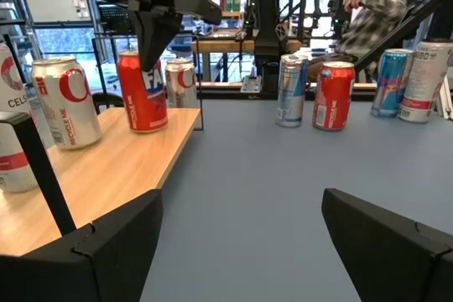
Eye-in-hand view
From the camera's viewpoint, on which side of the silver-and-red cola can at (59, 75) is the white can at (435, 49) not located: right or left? left
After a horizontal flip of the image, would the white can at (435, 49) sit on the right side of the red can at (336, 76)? no
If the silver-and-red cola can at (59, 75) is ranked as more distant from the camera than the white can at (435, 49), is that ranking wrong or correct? wrong
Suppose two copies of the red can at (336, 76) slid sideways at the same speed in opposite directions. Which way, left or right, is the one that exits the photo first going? right
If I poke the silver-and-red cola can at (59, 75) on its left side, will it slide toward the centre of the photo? yes
